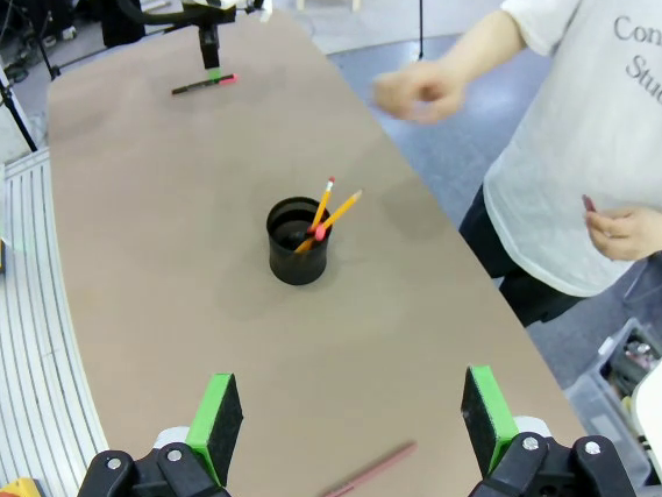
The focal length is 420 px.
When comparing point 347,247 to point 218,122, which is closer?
point 347,247

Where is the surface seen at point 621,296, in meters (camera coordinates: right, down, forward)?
(1.418, 0.225, 1.713)

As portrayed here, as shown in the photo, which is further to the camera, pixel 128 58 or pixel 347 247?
pixel 128 58

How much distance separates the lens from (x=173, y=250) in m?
0.603

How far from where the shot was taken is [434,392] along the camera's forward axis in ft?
1.732

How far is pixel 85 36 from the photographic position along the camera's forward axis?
239.2 centimetres

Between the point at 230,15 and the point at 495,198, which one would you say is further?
the point at 495,198

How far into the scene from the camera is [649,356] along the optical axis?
1281 millimetres

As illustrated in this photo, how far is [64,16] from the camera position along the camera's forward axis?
225.5 centimetres

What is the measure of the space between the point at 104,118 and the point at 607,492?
0.893 m

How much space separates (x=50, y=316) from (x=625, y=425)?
1.840 meters

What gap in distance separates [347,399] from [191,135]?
519mm

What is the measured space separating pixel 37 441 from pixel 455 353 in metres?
0.711

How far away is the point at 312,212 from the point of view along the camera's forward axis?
548mm

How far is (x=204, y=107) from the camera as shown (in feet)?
2.465

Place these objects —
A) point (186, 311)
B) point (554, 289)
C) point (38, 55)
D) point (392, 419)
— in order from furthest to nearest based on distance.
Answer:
point (38, 55) > point (554, 289) > point (186, 311) > point (392, 419)

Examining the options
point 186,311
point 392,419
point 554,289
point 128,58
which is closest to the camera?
point 392,419

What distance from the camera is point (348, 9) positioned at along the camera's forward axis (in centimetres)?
265.8

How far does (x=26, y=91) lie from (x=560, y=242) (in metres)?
3.003

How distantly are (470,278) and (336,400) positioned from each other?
0.271 metres

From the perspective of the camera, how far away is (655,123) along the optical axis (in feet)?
1.339

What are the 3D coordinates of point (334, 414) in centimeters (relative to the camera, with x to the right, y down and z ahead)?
(0.4, 21.0, 50.8)

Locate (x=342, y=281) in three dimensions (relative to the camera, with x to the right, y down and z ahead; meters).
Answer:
(0.016, 0.046, 0.599)
